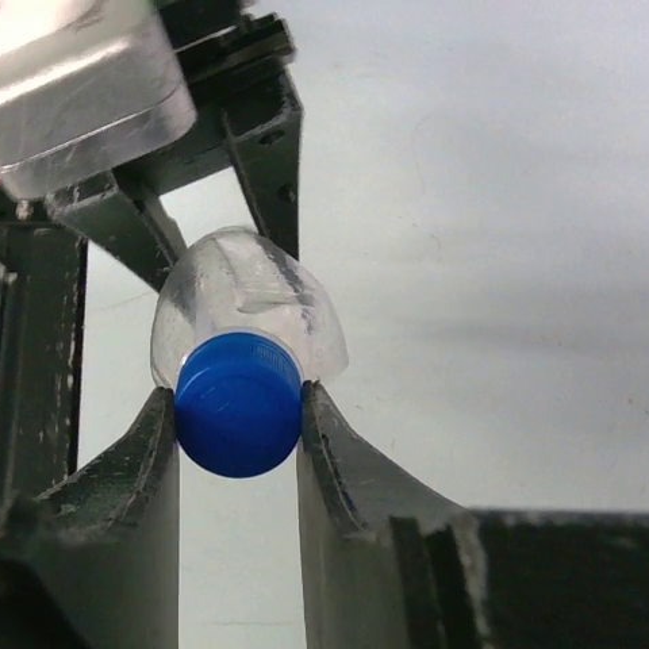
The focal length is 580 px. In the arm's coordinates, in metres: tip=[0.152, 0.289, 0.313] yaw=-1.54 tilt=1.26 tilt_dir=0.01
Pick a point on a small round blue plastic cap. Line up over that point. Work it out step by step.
Small round blue plastic cap: at (241, 381)
Spot straight below the gripper: (241, 395)
Error right in the image ≈ -0.001 m
Error up in the image ≈ -0.004 m
Image right, in the arm's axes = (cos(yaw), sin(yaw)) = (cos(-1.54), sin(-1.54)) = (0.031, -1.000)
Image up, in the arm's axes = (-sin(yaw), cos(yaw)) = (1.000, 0.031)
Move = error right × image right + error up × image up = -0.001 × (0.031, -1.000) + (-0.004) × (1.000, 0.031) = (-0.004, 0.001) m
Goal = tip + move = (0.152, 0.289) + (-0.004, 0.001) = (0.148, 0.290) m
Length of the move = √((-0.004)² + 0.001²) = 0.004 m
Lined up to begin with (within 0.02 m)? 0.004 < 0.02, so yes
